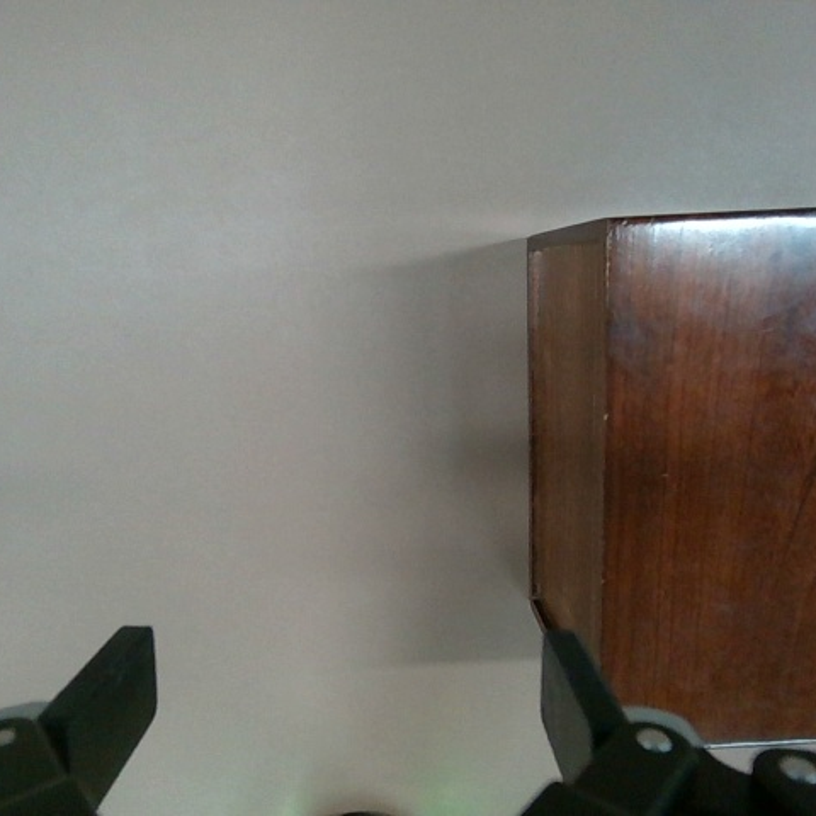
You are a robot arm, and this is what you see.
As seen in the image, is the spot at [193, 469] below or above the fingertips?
The spot at [193, 469] appears above the fingertips in the image.
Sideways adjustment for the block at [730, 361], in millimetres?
Maybe 209 millimetres to the right.
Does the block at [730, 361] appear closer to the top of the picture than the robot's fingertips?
Yes.
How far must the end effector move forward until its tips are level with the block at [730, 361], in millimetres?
Around 227 millimetres forward.
